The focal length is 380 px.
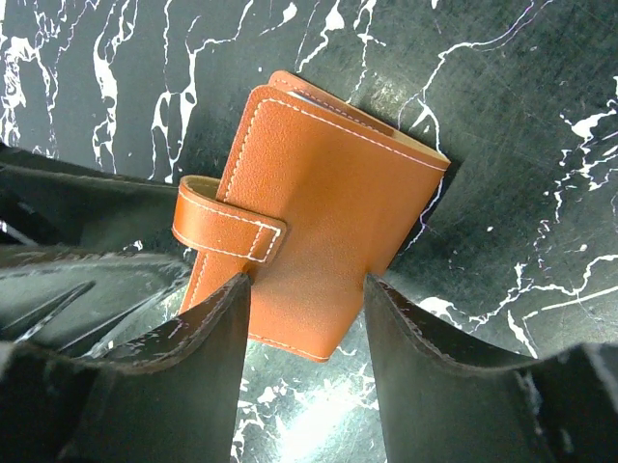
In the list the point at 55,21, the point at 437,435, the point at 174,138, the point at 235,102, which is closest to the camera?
the point at 437,435

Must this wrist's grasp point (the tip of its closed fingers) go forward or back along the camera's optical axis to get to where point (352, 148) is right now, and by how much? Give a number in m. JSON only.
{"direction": "back", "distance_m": 0.024}

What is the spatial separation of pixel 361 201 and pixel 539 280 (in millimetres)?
71

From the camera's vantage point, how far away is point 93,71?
21.5 cm

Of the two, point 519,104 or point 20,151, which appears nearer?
point 519,104

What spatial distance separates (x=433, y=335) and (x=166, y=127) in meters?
0.175

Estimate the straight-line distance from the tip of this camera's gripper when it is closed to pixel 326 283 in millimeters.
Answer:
8

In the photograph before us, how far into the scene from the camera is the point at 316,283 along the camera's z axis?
5.96 inches

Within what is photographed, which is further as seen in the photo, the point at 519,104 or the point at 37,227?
the point at 37,227

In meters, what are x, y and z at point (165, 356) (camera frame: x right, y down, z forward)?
(-0.028, 0.023, 0.072)

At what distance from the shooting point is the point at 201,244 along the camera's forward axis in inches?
5.35

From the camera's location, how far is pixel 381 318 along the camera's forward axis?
111 millimetres

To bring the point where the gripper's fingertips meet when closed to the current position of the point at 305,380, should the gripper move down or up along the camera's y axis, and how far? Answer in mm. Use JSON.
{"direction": "down", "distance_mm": 57}

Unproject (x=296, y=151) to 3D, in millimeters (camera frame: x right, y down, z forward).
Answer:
(-5, -27, 124)

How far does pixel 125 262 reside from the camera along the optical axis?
0.134 metres

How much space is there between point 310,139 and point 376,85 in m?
0.044

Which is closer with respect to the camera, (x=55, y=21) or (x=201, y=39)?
(x=201, y=39)

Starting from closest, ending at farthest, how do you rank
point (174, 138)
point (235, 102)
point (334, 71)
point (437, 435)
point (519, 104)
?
1. point (437, 435)
2. point (519, 104)
3. point (334, 71)
4. point (235, 102)
5. point (174, 138)

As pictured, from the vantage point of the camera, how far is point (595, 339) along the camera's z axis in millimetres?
133

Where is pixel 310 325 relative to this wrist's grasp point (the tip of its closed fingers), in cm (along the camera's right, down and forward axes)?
(0.1, 1.9, 1.3)

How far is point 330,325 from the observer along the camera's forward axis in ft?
0.534

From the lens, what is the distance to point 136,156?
8.47 inches

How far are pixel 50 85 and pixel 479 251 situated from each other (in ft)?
0.872

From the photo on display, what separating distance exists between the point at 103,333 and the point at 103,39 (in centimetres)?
16.1

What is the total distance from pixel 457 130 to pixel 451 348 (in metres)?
0.090

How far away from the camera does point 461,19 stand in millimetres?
129

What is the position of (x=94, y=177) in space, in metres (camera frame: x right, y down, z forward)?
(-0.095, -0.025, 0.164)
